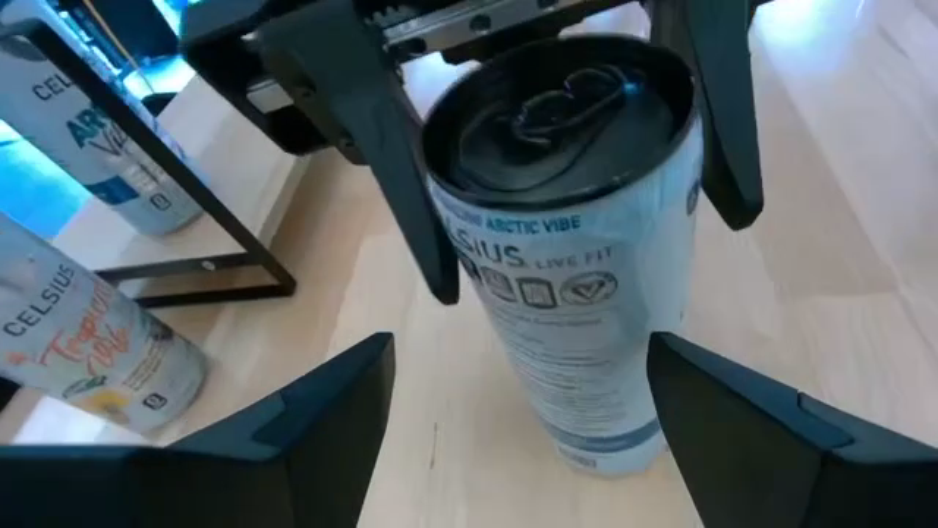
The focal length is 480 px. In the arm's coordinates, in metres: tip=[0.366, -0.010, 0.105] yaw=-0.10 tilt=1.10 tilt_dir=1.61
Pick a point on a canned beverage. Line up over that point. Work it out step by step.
Canned beverage: at (564, 137)
Where the gripper would land: (571, 497)
Error right in the picture ≈ 0.018 m
Error up in the picture ≈ 0.022 m
Picture right, in the arm's axes = (cos(yaw), sin(yaw)) = (cos(-0.10), sin(-0.10)) = (0.995, -0.100)
Picture up, in the arm's axes = (-sin(yaw), cos(yaw)) = (0.100, 0.995)
Move = error right * picture right + error up * picture up = 0.018 * (0.995, -0.100) + 0.022 * (0.100, 0.995) = (0.020, 0.020) m
Target = tip + move = (0.366, -0.010) + (0.020, 0.020) = (0.386, 0.010) m
Length of the move = sqrt(0.020^2 + 0.020^2) = 0.028 m
Lined up to begin with (within 0.02 m)? 0.028 >= 0.02, so no
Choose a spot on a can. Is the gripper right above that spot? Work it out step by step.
Can: at (90, 351)
Where the gripper would land: (571, 497)
Error right in the picture ≈ -0.210 m
Error up in the picture ≈ 0.059 m
Picture right, in the arm's axes = (cos(yaw), sin(yaw)) = (cos(-0.10), sin(-0.10)) = (0.995, -0.100)
Picture up, in the arm's axes = (-sin(yaw), cos(yaw)) = (0.100, 0.995)
Move = error right * picture right + error up * picture up = -0.210 * (0.995, -0.100) + 0.059 * (0.100, 0.995) = (-0.203, 0.080) m
Target = tip + move = (0.366, -0.010) + (-0.203, 0.080) = (0.163, 0.070) m
Length of the move = sqrt((-0.203)^2 + 0.080^2) = 0.218 m
Lined up (within 0.02 m)? 0.218 >= 0.02, so no
